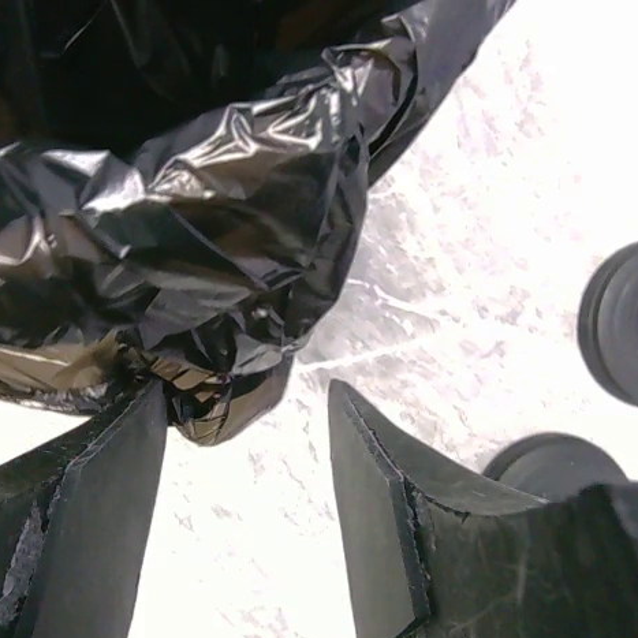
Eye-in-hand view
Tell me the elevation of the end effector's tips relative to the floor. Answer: 18.7 cm
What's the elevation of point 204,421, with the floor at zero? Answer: 18.8 cm
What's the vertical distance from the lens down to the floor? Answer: 33.5 cm
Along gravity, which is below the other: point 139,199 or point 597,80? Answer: Point 597,80
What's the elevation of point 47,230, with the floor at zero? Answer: 24.5 cm
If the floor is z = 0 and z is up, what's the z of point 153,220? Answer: 24.5 cm
